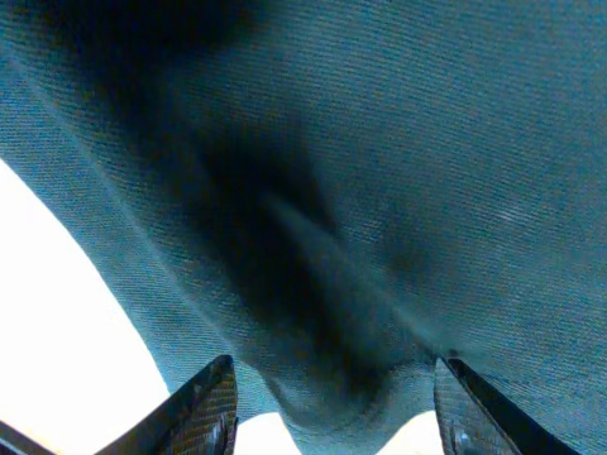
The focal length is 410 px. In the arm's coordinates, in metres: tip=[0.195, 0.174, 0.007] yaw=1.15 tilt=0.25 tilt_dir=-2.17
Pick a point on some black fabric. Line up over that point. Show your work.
Black fabric: at (364, 185)
Spot straight below the gripper: (363, 323)
Error right in the picture ≈ 0.000 m
Error up in the picture ≈ 0.041 m
Picture right, in the arm's axes = (cos(yaw), sin(yaw)) = (cos(1.15), sin(1.15)) = (0.408, 0.913)
Picture up, in the arm's axes = (-sin(yaw), cos(yaw)) = (-0.913, 0.408)
Move = error right × picture right + error up × picture up = 0.000 × (0.408, 0.913) + 0.041 × (-0.913, 0.408) = (-0.037, 0.017) m
Target = tip + move = (0.195, 0.174) + (-0.037, 0.017) = (0.158, 0.191) m
Distance to move = √((-0.037)² + 0.017²) = 0.041 m
Lined up to begin with (within 0.02 m)? 0.041 ≥ 0.02, so no
